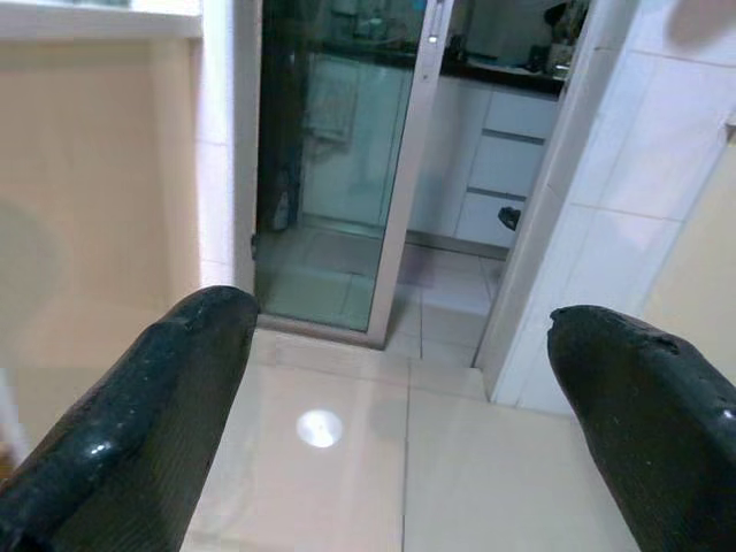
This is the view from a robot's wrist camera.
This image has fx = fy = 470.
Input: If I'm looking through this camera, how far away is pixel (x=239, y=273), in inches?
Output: Close to 44.5 in.
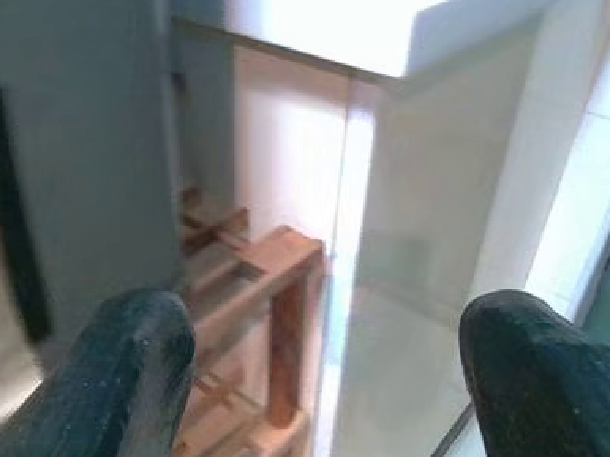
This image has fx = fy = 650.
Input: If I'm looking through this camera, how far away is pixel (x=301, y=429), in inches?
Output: Close to 20.9 in.
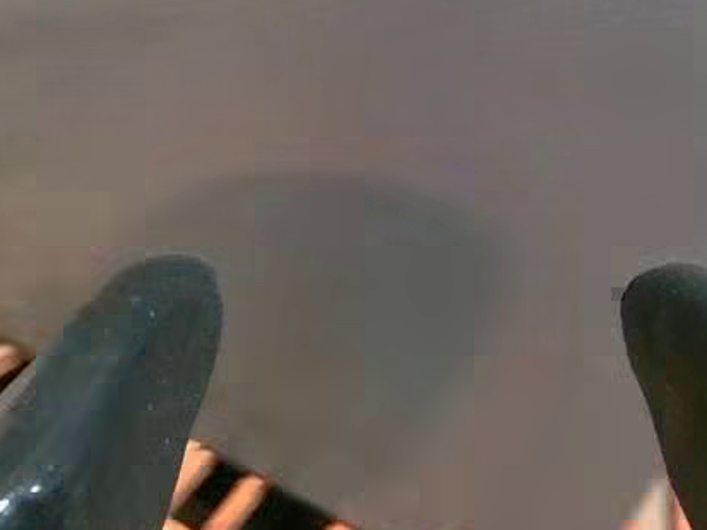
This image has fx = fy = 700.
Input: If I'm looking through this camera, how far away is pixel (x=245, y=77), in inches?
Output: Close to 9.8 in.
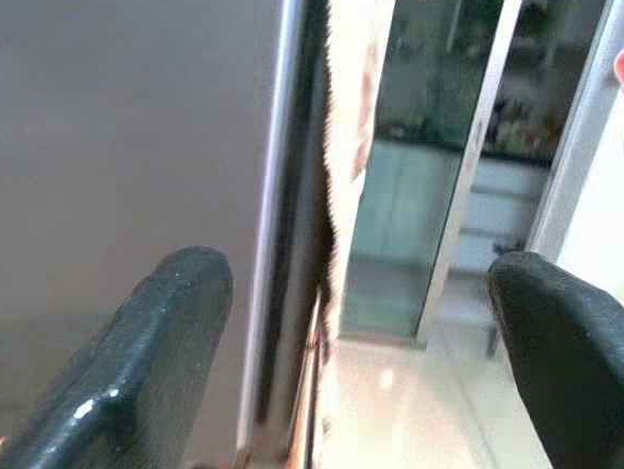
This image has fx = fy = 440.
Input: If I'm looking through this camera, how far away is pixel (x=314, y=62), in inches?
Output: Close to 9.2 in.
